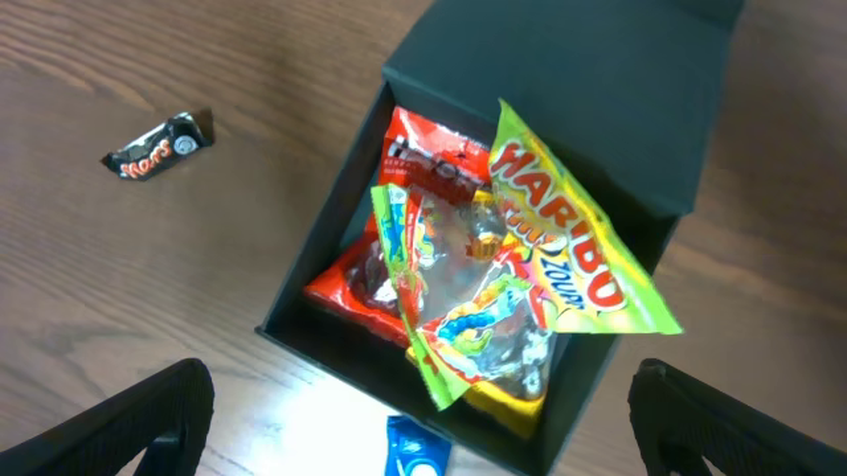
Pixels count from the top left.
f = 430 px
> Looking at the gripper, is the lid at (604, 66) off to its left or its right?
right
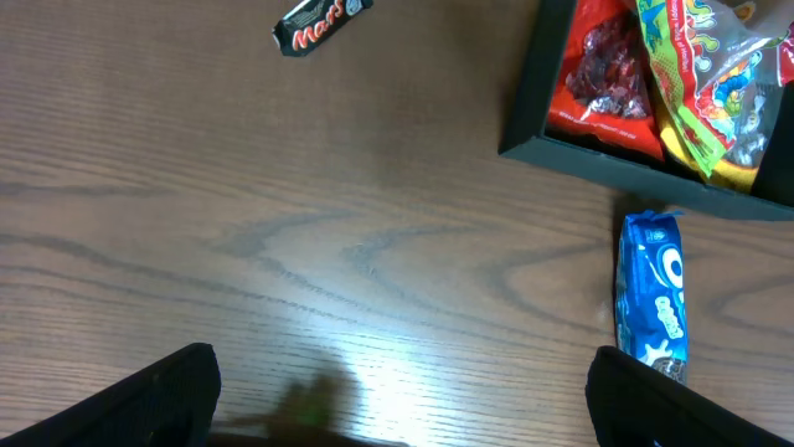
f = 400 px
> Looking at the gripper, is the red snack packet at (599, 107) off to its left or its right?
right
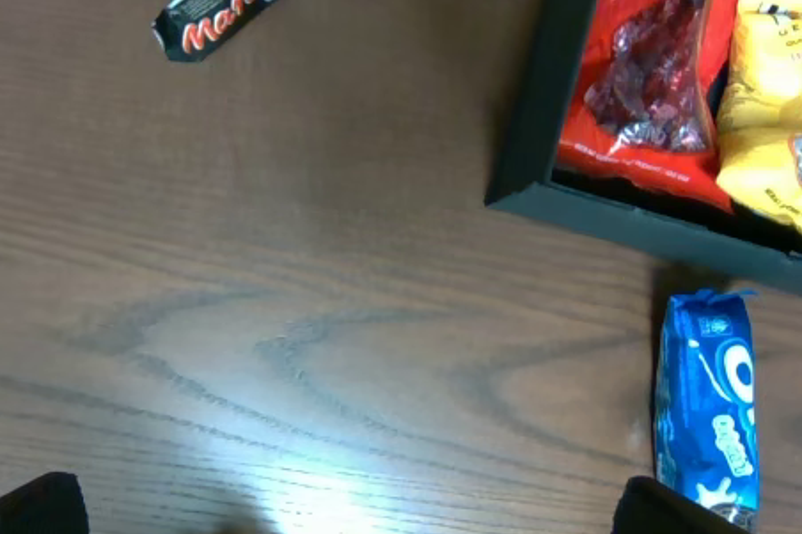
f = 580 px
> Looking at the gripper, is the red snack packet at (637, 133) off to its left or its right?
right
